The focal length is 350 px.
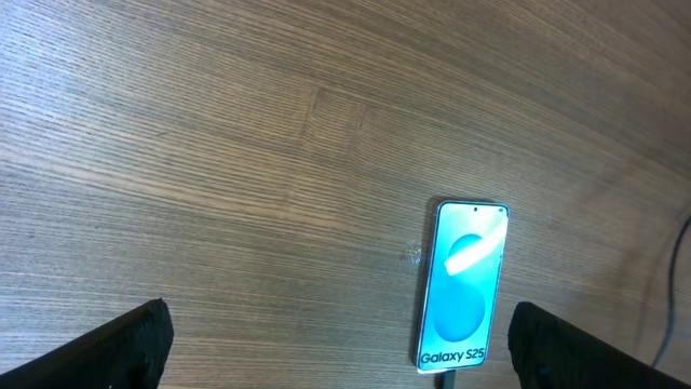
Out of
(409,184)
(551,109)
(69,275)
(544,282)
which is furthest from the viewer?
(544,282)

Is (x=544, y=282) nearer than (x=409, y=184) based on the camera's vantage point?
No

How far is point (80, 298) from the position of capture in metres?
0.208

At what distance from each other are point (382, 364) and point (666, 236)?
1.167ft

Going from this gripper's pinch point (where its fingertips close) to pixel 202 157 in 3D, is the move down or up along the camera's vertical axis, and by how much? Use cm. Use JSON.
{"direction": "up", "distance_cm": 5.8}

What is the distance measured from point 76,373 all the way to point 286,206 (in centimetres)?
18.2

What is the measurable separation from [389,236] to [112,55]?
21.3 cm

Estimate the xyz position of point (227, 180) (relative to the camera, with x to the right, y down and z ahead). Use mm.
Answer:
(-77, -9, 227)

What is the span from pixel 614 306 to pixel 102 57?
503 mm

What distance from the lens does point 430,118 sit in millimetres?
270

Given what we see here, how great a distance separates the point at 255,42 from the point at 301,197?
0.342 feet

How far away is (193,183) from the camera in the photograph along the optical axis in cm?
22.1

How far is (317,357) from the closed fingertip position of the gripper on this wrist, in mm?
193

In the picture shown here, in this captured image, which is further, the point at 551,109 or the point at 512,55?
the point at 551,109

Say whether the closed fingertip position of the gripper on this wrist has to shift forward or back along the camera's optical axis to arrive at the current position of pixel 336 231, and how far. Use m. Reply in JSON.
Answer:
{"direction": "forward", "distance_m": 0.161}

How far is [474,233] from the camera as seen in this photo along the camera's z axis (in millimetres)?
287

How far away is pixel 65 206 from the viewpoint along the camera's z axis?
0.655ft

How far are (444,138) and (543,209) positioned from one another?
0.127 m

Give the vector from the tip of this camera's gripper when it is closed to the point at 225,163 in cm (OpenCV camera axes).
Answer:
(-7.7, -5.4, 13.0)

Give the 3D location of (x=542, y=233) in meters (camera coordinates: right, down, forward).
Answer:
(0.183, 0.036, 0.324)

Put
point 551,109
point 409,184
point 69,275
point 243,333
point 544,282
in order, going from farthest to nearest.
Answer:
point 544,282
point 551,109
point 409,184
point 243,333
point 69,275

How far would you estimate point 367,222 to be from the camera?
264 millimetres

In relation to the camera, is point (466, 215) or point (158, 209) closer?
point (158, 209)

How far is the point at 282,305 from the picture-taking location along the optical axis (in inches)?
9.86

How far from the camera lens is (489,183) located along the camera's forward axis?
0.296m

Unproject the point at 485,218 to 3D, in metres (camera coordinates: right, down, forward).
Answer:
(0.115, 0.019, 0.288)

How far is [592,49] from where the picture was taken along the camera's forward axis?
0.315 m
